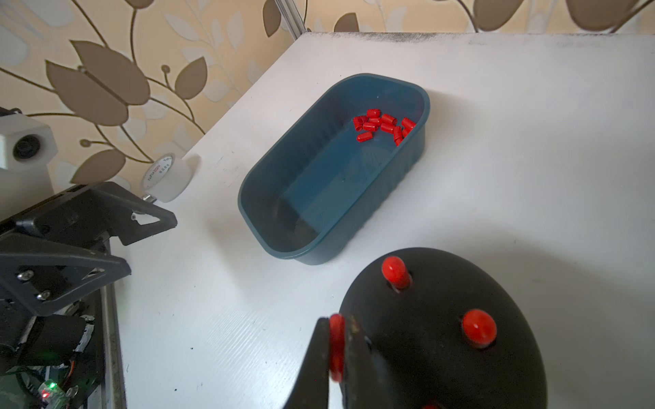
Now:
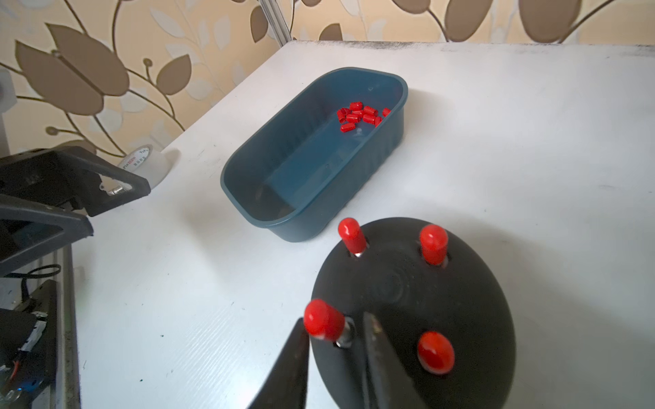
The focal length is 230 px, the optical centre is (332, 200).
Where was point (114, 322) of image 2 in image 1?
[150, 329]
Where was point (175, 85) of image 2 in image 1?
[193, 89]
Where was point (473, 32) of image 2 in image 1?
[507, 20]
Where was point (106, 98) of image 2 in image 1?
[130, 108]
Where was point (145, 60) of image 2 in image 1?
[163, 67]
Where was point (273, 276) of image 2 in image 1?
[292, 297]
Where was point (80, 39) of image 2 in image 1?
[102, 53]
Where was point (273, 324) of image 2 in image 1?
[293, 347]
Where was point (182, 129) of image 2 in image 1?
[202, 132]
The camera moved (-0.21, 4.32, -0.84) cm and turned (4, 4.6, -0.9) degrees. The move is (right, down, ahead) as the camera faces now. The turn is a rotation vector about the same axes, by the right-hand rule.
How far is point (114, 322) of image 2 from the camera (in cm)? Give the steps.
In image 1: (150, 329)
Lens distortion: small, but non-square pixels can throw off triangulation
Depth ≈ 31.9 cm
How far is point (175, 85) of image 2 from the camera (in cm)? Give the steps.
In image 1: (193, 89)
Lens distortion: small, but non-square pixels can throw off triangulation
Depth ≈ 60.4 cm
